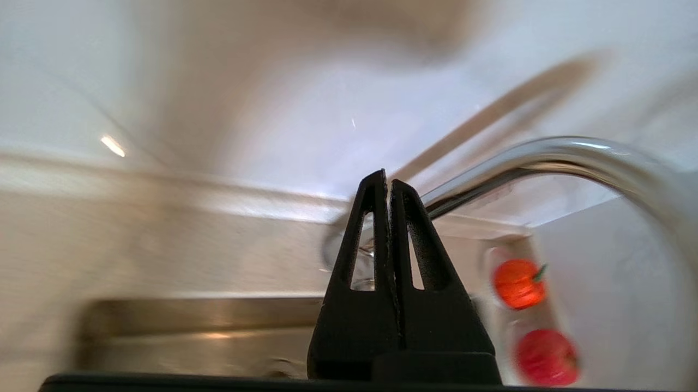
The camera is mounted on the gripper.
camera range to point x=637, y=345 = 47.0 centimetres
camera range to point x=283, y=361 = 53.2 centimetres
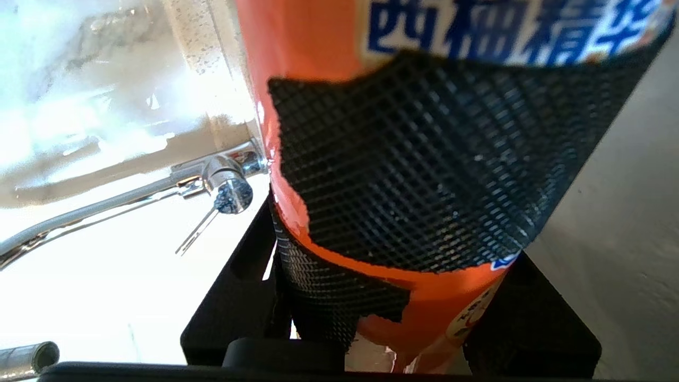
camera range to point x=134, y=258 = 48.8 centimetres
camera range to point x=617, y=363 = 35.9 centimetres
